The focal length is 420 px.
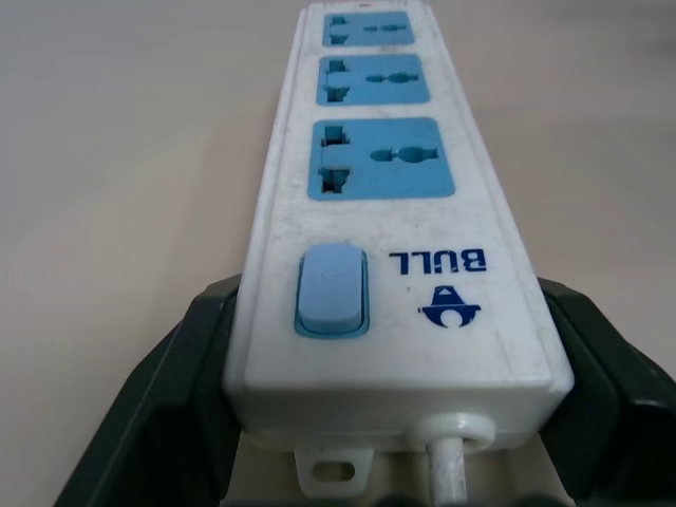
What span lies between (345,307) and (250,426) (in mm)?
27

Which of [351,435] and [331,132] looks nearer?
[351,435]

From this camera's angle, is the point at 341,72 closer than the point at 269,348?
No

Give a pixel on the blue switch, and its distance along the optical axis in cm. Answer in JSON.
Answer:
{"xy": [333, 288], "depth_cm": 7.1}

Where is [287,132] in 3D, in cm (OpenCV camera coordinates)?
(-1.4, -3.3, 11.3)

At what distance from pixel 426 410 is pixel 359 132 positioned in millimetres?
72

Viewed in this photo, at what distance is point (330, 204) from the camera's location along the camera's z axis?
91 mm

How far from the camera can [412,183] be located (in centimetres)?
9.4

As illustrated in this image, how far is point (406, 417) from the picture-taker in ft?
0.227

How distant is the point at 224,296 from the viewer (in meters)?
0.079

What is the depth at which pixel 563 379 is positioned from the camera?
0.063 m

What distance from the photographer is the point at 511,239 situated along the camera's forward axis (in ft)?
0.265

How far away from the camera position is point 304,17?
166 mm

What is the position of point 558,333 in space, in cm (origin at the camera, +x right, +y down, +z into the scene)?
(3.6, 1.3, 6.9)

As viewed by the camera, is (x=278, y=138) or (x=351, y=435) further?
(x=278, y=138)

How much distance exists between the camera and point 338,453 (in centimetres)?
7.6

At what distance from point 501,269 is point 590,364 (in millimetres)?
21
